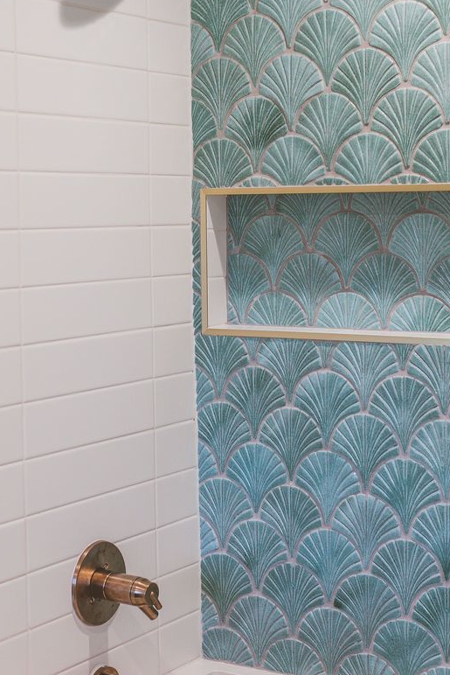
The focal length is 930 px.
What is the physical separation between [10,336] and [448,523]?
806 millimetres

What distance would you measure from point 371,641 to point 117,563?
485 millimetres

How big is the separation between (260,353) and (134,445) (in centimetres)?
30

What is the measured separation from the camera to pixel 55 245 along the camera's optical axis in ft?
5.01

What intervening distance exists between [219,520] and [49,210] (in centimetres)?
73

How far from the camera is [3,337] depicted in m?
1.44

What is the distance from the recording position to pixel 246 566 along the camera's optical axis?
1849 millimetres

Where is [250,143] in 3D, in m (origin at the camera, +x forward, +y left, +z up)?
(1.77, -0.05, 0.37)

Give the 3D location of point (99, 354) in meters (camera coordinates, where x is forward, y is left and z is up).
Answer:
(1.62, 0.22, -0.03)

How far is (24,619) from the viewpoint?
1496 millimetres

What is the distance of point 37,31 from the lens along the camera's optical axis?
1.47m

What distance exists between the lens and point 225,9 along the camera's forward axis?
1769mm

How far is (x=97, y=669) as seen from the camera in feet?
5.37

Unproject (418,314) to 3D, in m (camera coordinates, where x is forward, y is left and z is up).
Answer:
(1.66, -0.35, 0.04)

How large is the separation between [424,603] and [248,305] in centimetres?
65

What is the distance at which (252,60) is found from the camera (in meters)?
1.75

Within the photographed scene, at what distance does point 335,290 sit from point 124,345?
1.35 ft

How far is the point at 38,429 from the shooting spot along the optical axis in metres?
1.51
